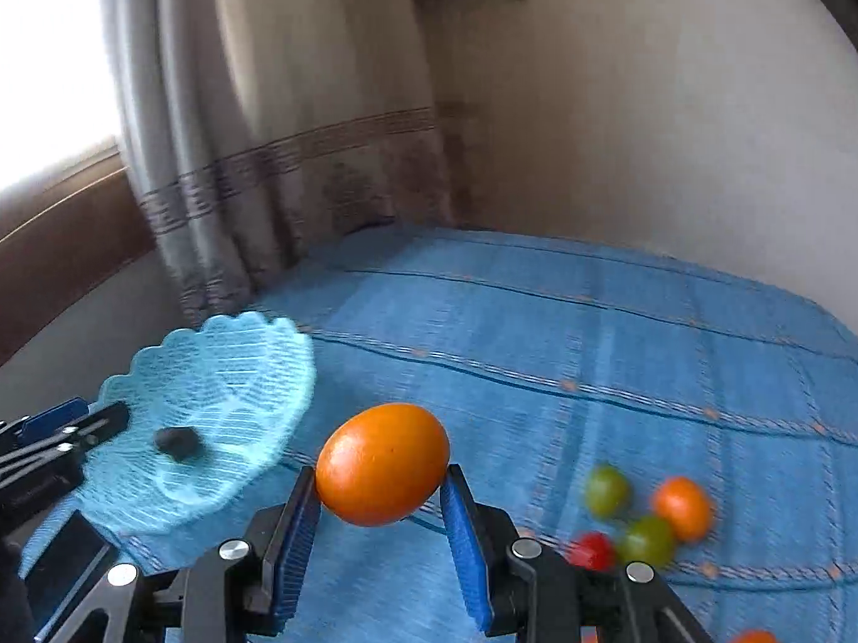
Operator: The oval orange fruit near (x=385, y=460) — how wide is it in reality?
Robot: 0.042 m
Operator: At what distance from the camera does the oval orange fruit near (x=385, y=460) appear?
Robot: 0.108 m
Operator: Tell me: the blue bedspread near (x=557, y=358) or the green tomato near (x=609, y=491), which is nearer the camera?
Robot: the green tomato
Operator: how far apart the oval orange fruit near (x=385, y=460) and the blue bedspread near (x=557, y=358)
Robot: 0.242 m
